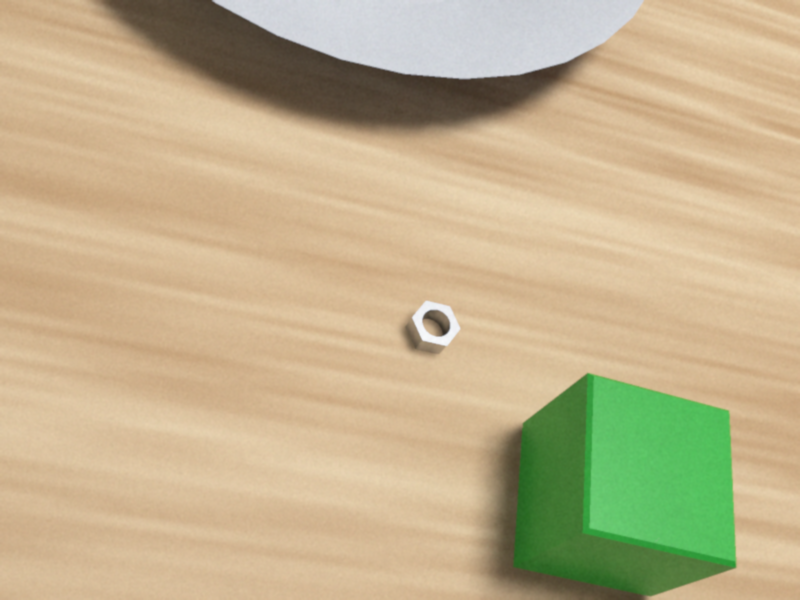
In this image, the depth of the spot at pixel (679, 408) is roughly eight inches.
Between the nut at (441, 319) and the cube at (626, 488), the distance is two inches.
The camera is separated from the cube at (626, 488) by seven inches.
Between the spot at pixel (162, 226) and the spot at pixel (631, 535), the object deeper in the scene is the spot at pixel (162, 226).
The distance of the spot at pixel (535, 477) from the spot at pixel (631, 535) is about one inch.
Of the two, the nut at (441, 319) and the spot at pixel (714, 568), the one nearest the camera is the spot at pixel (714, 568).
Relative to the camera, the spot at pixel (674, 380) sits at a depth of nine inches.
